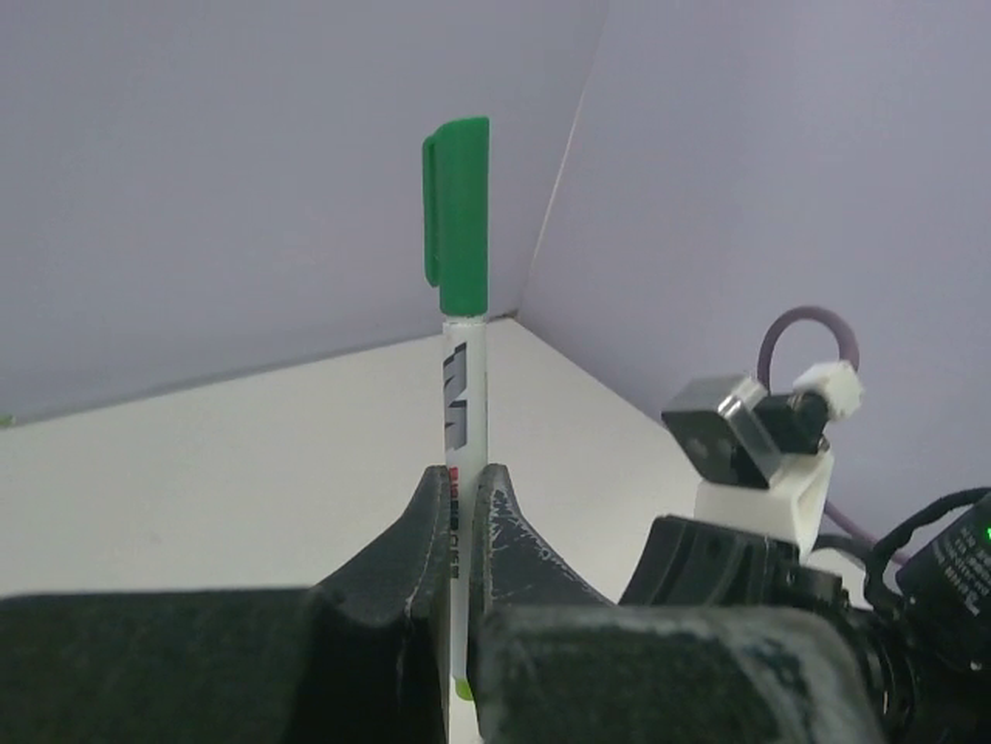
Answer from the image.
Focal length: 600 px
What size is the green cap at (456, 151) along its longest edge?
4.1 cm.
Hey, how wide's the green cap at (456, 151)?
1.4 cm.
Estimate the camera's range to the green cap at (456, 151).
12.6 cm.
